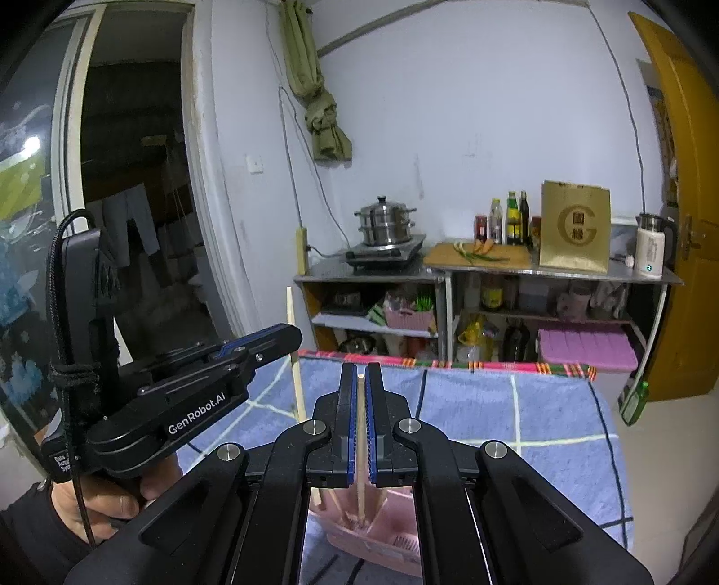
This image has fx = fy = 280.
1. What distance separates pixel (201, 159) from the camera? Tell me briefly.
From the lens, pixel (201, 159) is about 36.7 inches away.
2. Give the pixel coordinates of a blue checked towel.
(516, 413)
